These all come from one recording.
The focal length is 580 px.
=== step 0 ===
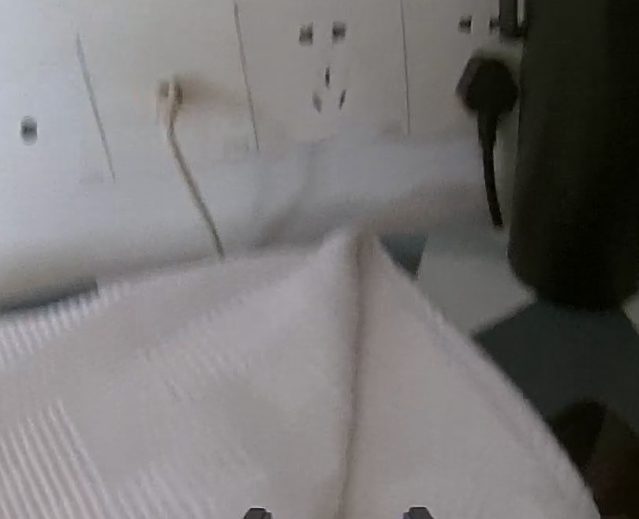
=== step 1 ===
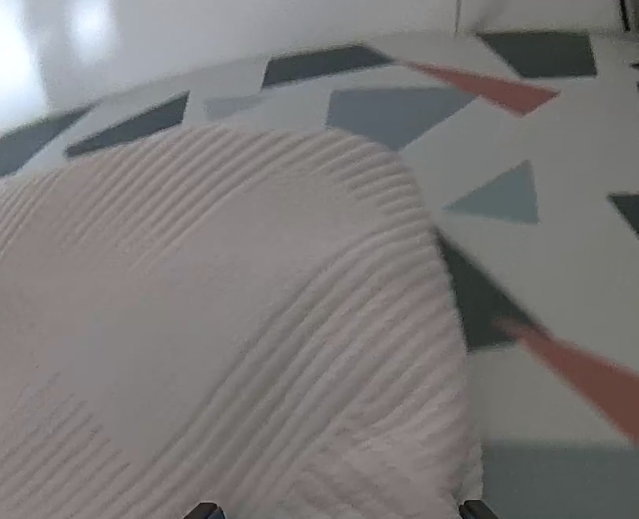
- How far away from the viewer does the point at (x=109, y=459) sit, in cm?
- Roughly 13.2 centimeters.
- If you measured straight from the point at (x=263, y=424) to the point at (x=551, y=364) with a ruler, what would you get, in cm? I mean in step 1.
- About 12.7 centimeters, straight-line.
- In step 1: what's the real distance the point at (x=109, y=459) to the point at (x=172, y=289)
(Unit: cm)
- It's about 4.6 centimeters.
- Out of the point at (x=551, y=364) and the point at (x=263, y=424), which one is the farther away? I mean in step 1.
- The point at (x=551, y=364) is more distant.
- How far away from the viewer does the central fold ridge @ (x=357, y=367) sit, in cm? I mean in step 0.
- About 25.7 centimeters from the camera.
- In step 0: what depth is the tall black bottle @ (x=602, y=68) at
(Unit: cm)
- Somewhere near 22.6 centimeters.
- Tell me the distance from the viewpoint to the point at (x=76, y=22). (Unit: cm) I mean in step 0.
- 28.8 centimeters from the camera.
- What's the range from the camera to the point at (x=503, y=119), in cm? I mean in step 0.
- Estimated at 32.0 centimeters.
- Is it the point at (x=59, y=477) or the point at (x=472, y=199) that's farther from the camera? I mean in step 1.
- Probably the point at (x=472, y=199).
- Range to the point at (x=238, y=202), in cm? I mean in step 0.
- Its depth is about 35.2 centimeters.
